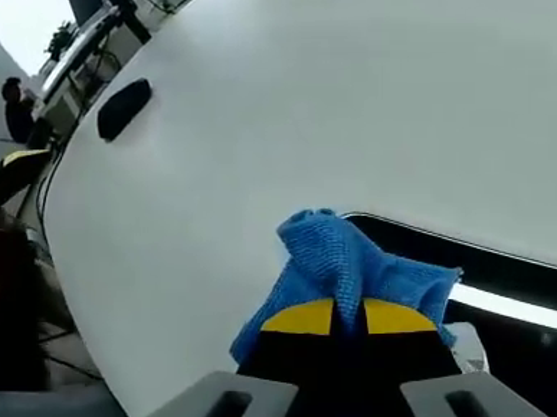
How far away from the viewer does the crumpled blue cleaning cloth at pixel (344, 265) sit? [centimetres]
10.5 cm

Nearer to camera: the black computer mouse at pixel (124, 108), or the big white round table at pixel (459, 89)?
the big white round table

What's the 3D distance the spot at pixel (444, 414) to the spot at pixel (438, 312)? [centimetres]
6.6 cm

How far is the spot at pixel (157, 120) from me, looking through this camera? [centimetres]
32.6 cm

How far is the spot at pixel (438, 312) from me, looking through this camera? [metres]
0.104 m

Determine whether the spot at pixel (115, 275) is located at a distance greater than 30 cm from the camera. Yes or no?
no

